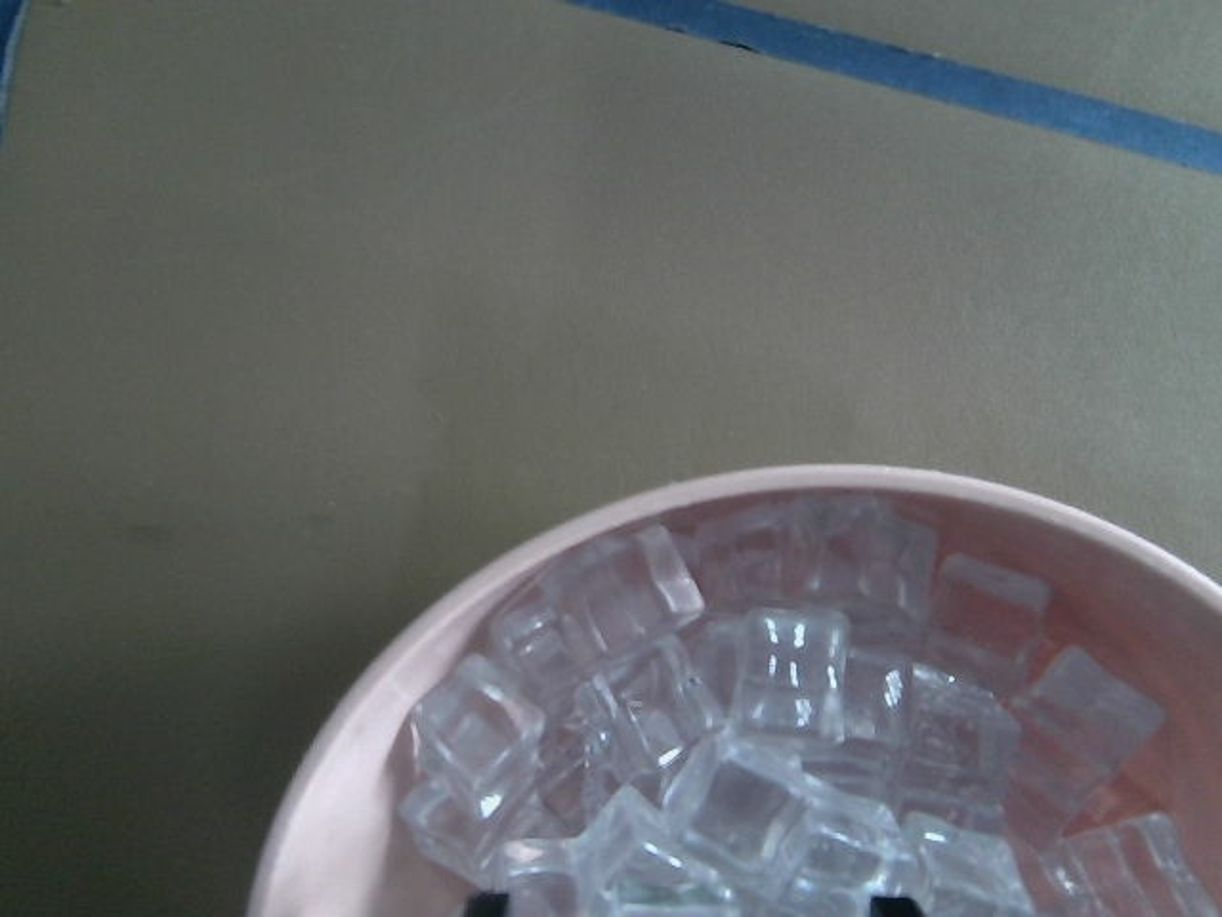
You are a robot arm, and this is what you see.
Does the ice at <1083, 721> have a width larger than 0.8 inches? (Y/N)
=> Y
